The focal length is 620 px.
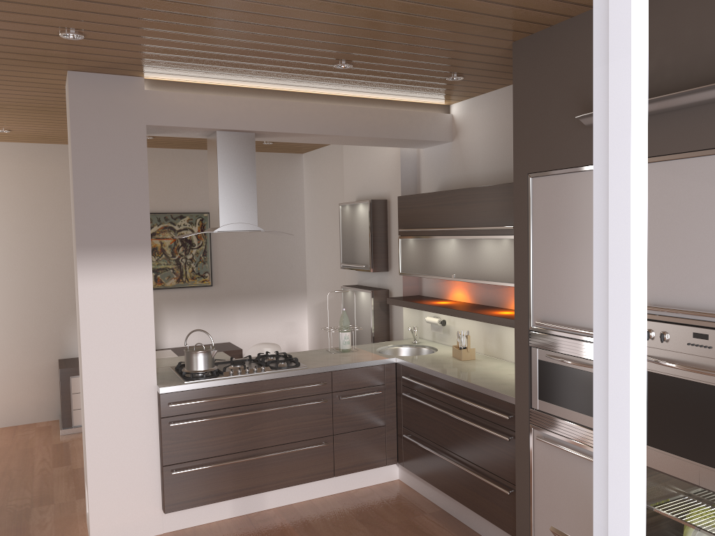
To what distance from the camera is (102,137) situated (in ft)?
11.4

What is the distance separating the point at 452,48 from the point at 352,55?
512mm

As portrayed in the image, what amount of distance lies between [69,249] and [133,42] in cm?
373

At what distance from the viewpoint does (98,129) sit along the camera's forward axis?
347 centimetres

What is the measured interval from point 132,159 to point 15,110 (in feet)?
4.94

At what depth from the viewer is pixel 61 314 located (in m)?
6.08

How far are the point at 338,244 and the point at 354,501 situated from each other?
292cm

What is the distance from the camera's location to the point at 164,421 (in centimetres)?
362

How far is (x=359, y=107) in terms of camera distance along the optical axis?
13.7 ft

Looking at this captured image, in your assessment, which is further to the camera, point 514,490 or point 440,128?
point 440,128

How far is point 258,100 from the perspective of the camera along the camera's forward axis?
387 centimetres

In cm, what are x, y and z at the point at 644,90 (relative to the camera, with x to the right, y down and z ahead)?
(24, -15, 51)

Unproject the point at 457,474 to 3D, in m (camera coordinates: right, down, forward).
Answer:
(0.60, 1.24, 3.71)

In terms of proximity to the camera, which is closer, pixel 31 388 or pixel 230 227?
pixel 230 227

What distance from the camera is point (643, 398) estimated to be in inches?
20.8

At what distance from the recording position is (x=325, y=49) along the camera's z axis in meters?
3.11

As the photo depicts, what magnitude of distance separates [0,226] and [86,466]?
10.8ft

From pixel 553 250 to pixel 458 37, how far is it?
1.11 metres

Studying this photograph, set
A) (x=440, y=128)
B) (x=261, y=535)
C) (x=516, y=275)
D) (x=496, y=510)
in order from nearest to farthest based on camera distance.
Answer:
1. (x=516, y=275)
2. (x=496, y=510)
3. (x=261, y=535)
4. (x=440, y=128)

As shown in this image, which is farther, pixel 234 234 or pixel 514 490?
pixel 234 234

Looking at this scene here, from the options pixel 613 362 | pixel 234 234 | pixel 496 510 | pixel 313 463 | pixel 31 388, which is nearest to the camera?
pixel 613 362

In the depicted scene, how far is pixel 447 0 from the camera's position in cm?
247

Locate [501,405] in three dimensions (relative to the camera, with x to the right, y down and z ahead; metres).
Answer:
(0.77, 0.73, 3.31)
